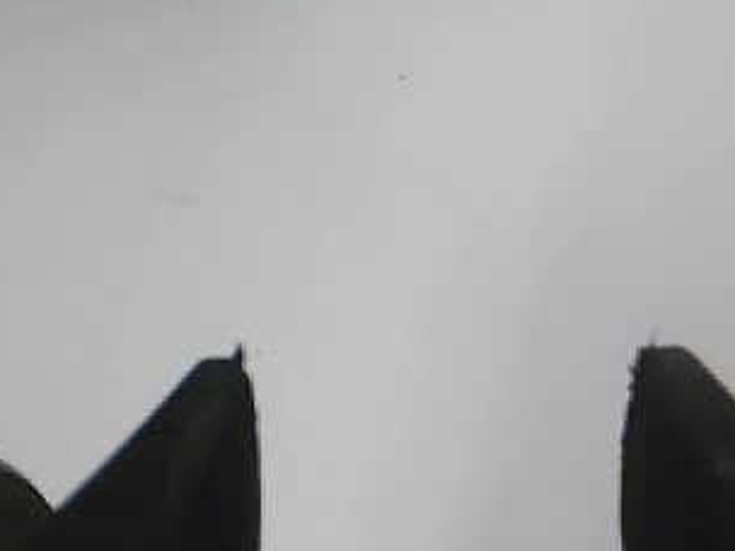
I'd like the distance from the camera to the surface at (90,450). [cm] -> 34.9
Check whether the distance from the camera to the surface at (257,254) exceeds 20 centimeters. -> yes
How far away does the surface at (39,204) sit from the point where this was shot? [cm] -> 37.8
